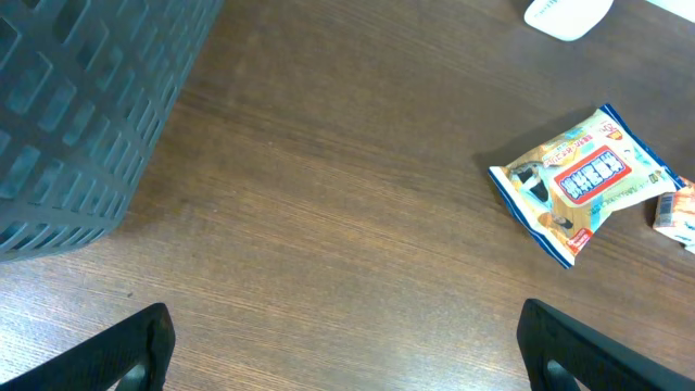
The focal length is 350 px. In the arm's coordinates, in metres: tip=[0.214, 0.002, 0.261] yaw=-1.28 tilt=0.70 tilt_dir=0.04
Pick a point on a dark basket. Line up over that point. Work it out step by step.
Dark basket: pixel (98, 54)
Going straight down, the gripper lands at: (290, 286)
Error right in the picture ~ -0.116 m
Error up in the picture ~ 0.125 m
Picture right, in the arm's axes = (cos(yaw), sin(yaw)) = (cos(-1.28), sin(-1.28)) = (0.287, -0.958)
Picture up, in the arm's axes = (-sin(yaw), cos(yaw)) = (0.958, 0.287)
Move = error right * picture right + error up * picture up = -0.116 * (0.287, -0.958) + 0.125 * (0.958, 0.287) = (0.086, 0.147) m
New position = tip + move = (0.214, 0.002) + (0.086, 0.147) = (0.300, 0.149) m
Distance to move = sqrt(0.086**2 + 0.147**2) = 0.170 m
Lined up before the move (within 0.02 m)? 0.170 >= 0.02, so no
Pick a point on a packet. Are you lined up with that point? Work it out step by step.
Packet: pixel (592, 173)
Going straight down, the gripper lands at: (290, 286)
Error right in the picture ~ 0.337 m
Error up in the picture ~ 0.128 m
Picture right, in the arm's axes = (cos(yaw), sin(yaw)) = (cos(-1.28), sin(-1.28)) = (0.287, -0.958)
Picture up, in the arm's axes = (-sin(yaw), cos(yaw)) = (0.958, 0.287)
Move = error right * picture right + error up * picture up = 0.337 * (0.287, -0.958) + 0.128 * (0.958, 0.287) = (0.219, -0.286) m
New position = tip + move = (0.214, 0.002) + (0.219, -0.286) = (0.433, -0.284) m
Distance to move = sqrt(0.219**2 + (-0.286)**2) = 0.360 m
Lined up (within 0.02 m)? 0.360 >= 0.02, so no
